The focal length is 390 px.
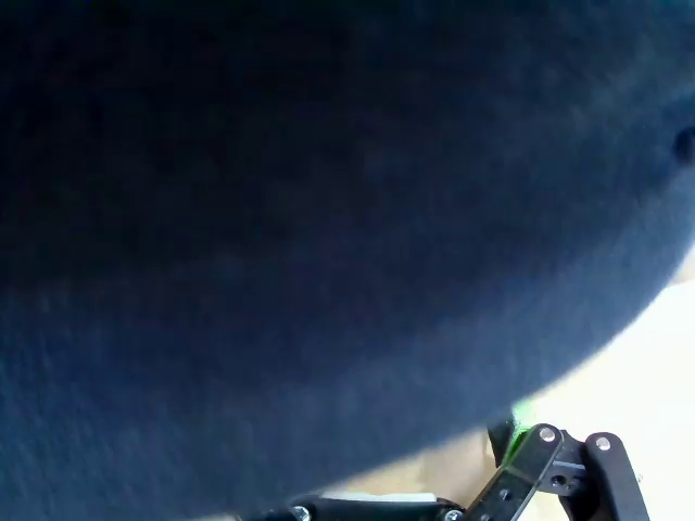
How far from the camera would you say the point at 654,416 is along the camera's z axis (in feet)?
0.732

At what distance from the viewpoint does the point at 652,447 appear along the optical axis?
0.208 m

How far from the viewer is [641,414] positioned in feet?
0.744

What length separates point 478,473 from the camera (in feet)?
0.716

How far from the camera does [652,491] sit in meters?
0.187

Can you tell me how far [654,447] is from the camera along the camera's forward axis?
20.7 centimetres
